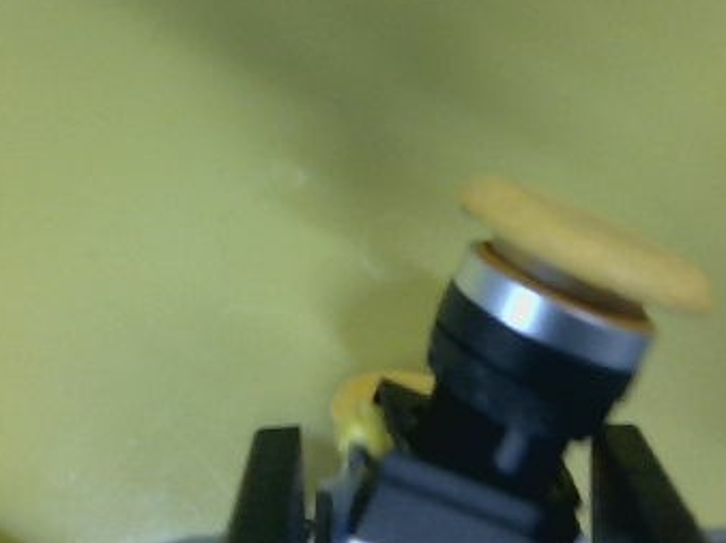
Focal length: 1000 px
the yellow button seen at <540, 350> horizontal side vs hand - right
